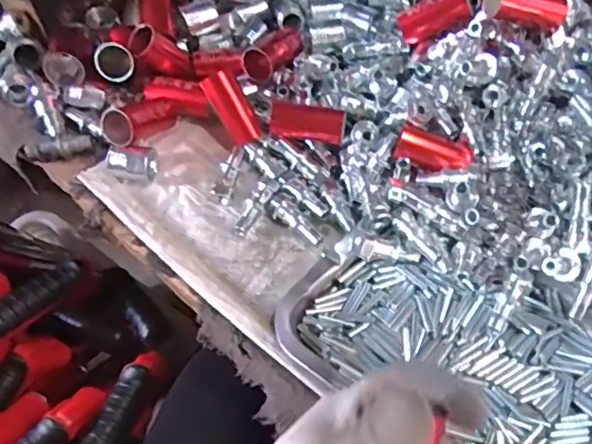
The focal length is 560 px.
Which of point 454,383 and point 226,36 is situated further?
point 226,36

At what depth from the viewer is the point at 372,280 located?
0.418 meters

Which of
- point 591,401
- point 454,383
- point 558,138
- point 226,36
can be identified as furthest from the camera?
point 226,36

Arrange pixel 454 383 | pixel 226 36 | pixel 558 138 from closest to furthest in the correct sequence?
pixel 454 383
pixel 558 138
pixel 226 36

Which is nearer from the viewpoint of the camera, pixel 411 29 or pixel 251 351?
pixel 251 351

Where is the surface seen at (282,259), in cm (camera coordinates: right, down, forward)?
(-1.0, 3.0, 45.1)

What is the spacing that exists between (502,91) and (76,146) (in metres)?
0.359

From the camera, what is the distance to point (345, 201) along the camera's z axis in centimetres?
46.2

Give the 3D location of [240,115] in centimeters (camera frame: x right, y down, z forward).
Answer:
(-4.6, -9.0, 48.6)

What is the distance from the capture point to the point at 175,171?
1.624 ft

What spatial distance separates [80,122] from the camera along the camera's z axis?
0.517 meters

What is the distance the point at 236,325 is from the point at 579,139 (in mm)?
293

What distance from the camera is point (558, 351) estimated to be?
39.1 centimetres

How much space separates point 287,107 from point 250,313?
174mm

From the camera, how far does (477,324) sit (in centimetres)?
40.1

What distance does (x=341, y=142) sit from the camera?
483 millimetres

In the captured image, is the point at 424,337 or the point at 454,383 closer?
the point at 454,383

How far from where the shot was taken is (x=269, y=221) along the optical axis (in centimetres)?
46.4

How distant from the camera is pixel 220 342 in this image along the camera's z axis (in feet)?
1.394

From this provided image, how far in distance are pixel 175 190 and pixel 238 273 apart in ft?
0.319

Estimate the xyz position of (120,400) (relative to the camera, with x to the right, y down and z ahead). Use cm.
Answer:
(-16.6, 17.0, 54.6)

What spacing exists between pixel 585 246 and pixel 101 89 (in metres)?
0.420

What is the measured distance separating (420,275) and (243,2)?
0.336 m
